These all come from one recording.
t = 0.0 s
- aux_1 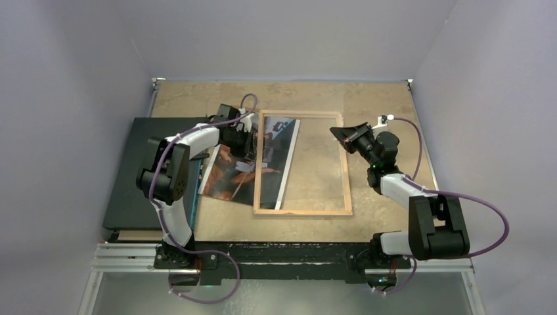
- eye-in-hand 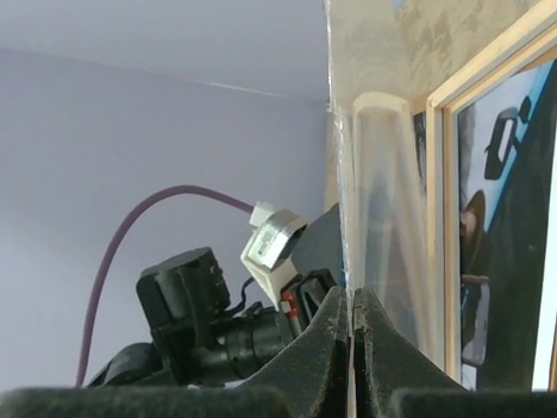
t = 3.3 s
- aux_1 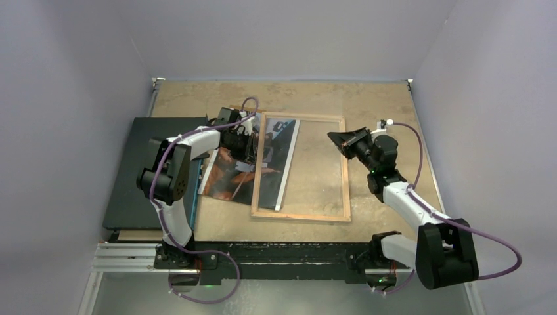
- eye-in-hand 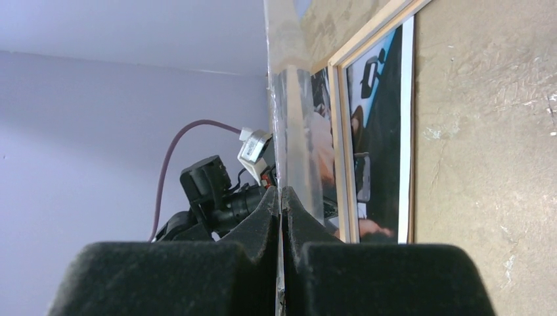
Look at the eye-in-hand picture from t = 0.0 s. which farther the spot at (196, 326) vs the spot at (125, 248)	the spot at (125, 248)
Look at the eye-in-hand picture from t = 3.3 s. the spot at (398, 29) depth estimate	328 millimeters
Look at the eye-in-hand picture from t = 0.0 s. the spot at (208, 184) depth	919 millimeters
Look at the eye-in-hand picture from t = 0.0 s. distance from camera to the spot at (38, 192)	865 millimeters
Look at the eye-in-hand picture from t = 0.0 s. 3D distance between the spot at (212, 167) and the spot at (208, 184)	30 millimeters
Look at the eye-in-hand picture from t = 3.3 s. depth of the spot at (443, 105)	275 millimeters
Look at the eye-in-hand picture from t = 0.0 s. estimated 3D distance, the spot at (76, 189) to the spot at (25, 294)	176 millimeters
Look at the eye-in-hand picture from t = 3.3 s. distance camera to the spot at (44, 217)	720 millimeters
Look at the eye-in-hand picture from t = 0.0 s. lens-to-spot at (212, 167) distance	926 millimeters
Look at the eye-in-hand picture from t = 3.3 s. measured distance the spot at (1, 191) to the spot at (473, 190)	982 millimeters
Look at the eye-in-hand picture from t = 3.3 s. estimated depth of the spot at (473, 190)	247 millimeters
